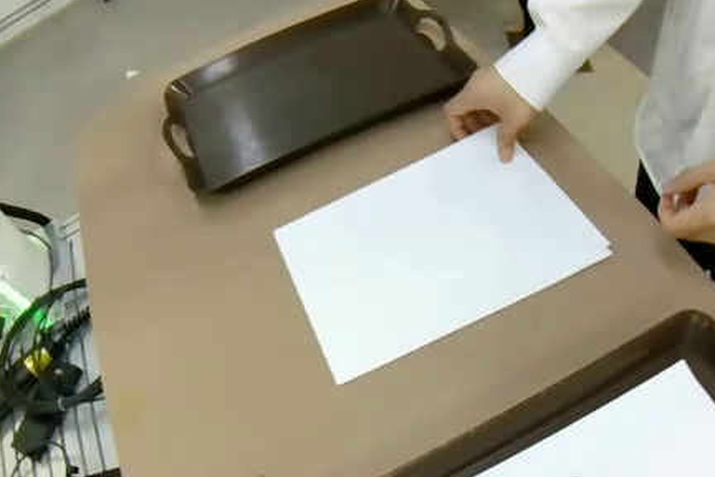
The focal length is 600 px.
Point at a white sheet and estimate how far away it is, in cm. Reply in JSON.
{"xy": [455, 237], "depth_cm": 60.6}
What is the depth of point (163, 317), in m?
0.614
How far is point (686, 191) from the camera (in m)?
0.489
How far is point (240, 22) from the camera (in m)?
2.677
